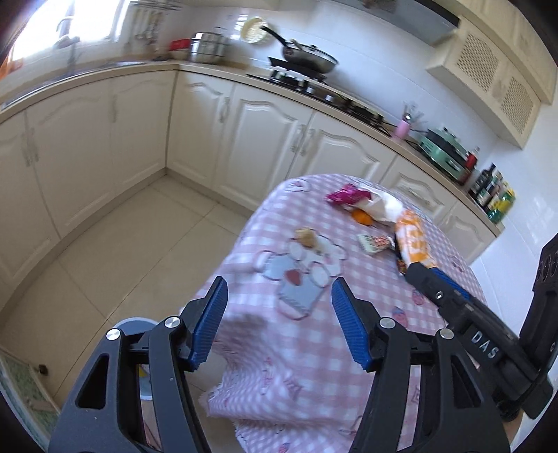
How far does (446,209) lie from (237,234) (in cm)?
111.5

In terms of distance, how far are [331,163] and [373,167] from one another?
0.191 meters

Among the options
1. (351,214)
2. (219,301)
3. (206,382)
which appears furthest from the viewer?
(206,382)

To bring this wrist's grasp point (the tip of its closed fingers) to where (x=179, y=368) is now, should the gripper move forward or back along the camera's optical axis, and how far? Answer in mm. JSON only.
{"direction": "back", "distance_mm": 75}

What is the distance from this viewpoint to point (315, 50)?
819 mm

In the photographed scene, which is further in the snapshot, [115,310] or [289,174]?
[289,174]

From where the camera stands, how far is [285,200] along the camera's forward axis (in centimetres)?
31.4

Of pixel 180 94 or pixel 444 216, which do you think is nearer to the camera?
pixel 444 216

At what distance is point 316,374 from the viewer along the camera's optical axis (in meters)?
0.152

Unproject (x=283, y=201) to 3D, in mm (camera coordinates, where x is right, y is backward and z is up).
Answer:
(7, -313, 37)

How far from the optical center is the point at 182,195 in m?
1.257

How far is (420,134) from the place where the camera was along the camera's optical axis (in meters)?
1.085

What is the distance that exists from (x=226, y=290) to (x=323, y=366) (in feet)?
0.389

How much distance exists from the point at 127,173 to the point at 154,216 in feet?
0.991

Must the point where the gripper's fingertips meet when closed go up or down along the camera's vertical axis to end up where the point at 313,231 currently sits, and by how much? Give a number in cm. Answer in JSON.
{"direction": "up", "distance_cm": 2.9}

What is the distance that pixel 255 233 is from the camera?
26.0cm

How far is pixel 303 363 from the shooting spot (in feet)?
0.523

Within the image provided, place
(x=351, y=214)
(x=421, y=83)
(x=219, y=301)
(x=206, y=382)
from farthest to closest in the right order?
1. (x=421, y=83)
2. (x=206, y=382)
3. (x=351, y=214)
4. (x=219, y=301)

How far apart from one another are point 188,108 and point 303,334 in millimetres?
1224

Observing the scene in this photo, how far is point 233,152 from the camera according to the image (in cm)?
106.4

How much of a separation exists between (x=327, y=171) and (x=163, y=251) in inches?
34.32

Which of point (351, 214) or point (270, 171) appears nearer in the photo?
point (351, 214)

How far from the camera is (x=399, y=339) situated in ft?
0.208

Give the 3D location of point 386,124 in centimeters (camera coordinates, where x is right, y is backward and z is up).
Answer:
(67.5, -112.8, 64.3)

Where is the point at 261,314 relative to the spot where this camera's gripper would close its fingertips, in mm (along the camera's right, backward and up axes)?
(-17, -67, -50)

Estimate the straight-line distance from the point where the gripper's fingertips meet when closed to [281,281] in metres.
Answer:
0.082

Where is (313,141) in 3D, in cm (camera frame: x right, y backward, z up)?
(15.4, -89.6, 37.6)
